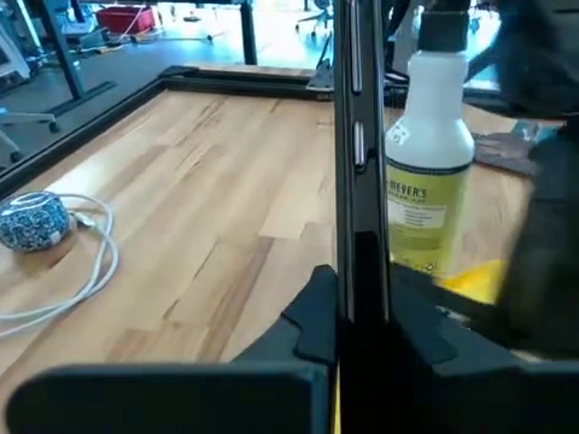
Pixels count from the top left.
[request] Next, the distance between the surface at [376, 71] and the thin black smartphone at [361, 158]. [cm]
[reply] 1.9 centimetres
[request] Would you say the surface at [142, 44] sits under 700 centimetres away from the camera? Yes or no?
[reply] yes
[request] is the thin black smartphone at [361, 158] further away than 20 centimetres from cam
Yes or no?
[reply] no
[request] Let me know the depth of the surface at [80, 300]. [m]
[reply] 0.360 metres
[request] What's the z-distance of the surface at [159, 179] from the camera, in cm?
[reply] 52.3 centimetres
